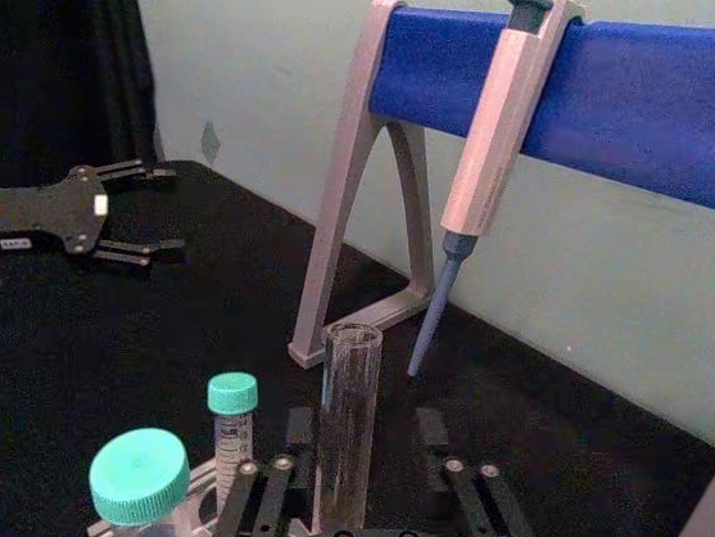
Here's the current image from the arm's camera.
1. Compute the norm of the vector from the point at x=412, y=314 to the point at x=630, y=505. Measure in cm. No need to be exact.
23 cm
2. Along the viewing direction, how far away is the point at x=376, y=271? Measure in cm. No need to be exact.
56 cm
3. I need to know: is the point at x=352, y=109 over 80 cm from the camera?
No
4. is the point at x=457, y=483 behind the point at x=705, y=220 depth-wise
No
